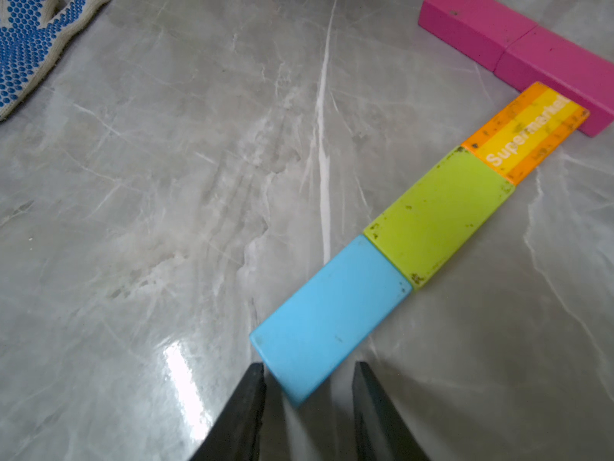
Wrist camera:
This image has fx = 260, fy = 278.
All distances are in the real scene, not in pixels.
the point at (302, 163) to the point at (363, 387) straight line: 4 inches
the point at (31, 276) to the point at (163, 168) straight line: 3 inches
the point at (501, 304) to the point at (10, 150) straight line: 11 inches
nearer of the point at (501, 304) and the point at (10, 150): The point at (501, 304)
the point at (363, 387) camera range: 3 inches
